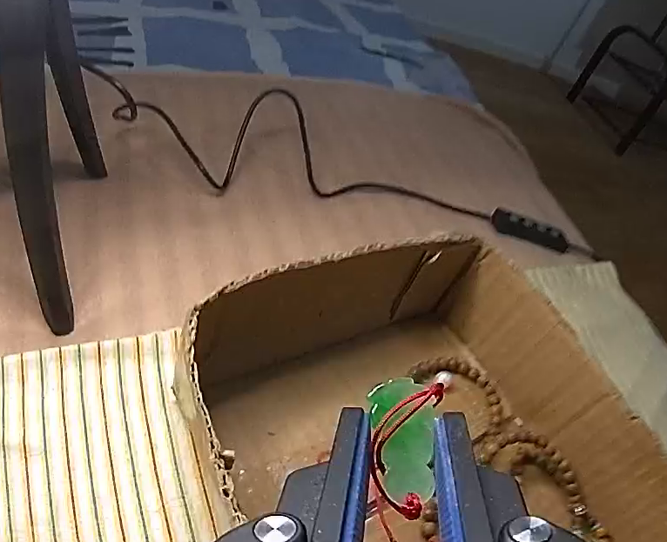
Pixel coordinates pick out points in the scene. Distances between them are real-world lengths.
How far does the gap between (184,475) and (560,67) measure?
213.9 cm

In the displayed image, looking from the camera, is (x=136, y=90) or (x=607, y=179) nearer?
(x=136, y=90)

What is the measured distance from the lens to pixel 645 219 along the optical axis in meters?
1.32

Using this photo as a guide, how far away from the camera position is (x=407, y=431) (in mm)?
130

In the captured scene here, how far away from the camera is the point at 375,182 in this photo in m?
0.39

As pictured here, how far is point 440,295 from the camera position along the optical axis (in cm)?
29.1

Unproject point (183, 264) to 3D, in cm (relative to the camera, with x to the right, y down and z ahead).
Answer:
(-8.2, -0.4, 28.4)

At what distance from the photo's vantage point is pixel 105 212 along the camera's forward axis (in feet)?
0.96

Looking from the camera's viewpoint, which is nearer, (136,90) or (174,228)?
(174,228)

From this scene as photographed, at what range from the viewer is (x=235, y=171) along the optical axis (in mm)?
349

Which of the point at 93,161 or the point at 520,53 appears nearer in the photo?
the point at 93,161

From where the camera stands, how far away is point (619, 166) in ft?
4.91

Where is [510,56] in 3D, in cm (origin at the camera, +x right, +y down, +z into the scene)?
(64.4, -81.3, 182.5)

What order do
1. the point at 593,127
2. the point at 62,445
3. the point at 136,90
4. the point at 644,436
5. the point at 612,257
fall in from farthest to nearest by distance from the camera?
the point at 593,127 → the point at 612,257 → the point at 136,90 → the point at 644,436 → the point at 62,445

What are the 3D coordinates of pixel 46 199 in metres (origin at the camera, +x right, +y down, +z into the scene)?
(-0.128, -0.032, 0.213)

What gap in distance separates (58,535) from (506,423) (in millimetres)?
221

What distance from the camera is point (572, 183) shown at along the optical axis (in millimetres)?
1299

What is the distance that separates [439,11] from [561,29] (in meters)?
0.53

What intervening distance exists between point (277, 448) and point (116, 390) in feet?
0.25

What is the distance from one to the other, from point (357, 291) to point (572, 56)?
2.05 m

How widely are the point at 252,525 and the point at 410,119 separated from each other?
0.45 m

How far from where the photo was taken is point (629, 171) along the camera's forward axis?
4.930 feet

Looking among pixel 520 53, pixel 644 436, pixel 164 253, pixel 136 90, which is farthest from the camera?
pixel 520 53
